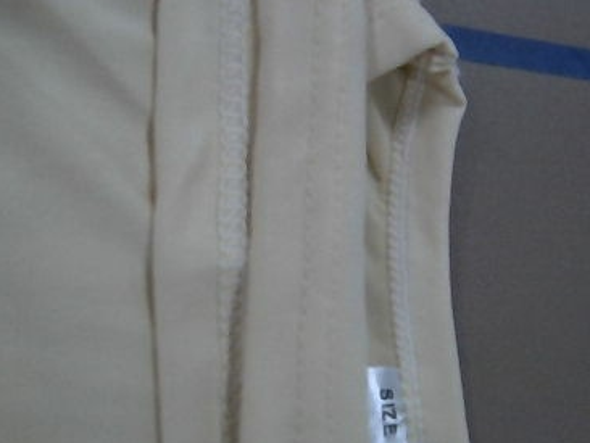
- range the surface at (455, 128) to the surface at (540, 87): 0.04 m.
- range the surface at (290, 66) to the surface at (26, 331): 0.08 m.
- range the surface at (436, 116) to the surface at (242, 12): 0.05 m.
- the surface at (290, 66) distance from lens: 0.18 m.
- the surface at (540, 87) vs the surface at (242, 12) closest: The surface at (242, 12).
